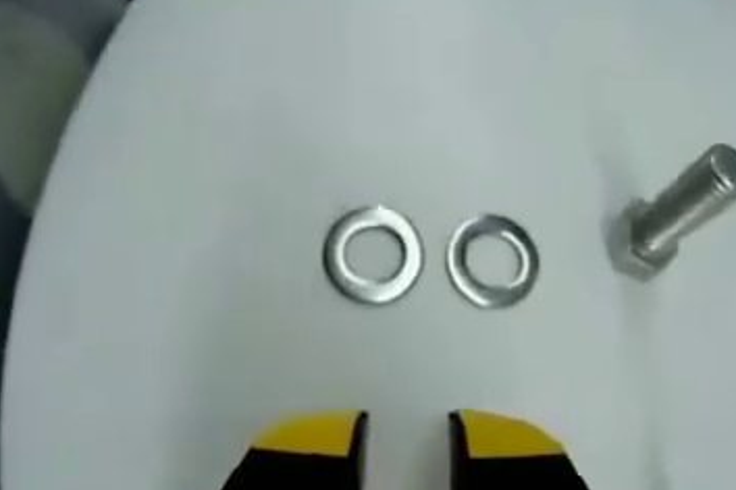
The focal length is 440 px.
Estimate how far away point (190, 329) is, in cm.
14.4
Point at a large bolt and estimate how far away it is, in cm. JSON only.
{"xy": [643, 239], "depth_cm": 14.7}
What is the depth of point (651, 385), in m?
0.142
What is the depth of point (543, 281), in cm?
15.9
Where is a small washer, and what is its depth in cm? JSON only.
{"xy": [375, 219], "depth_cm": 16.5}
